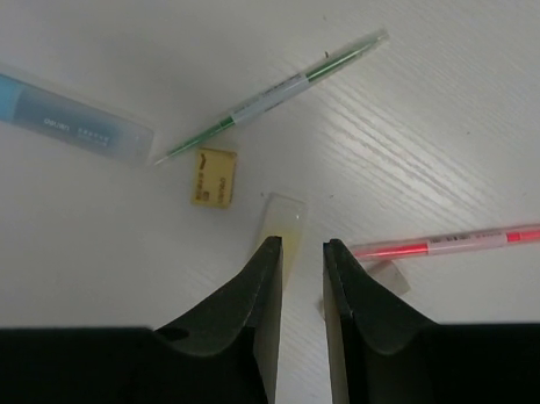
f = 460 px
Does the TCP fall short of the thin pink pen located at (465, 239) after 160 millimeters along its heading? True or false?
false
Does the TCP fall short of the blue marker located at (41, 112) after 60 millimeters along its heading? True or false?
true
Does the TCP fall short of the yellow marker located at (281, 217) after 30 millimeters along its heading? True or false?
true
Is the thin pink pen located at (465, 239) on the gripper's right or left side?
The thin pink pen located at (465, 239)? right.
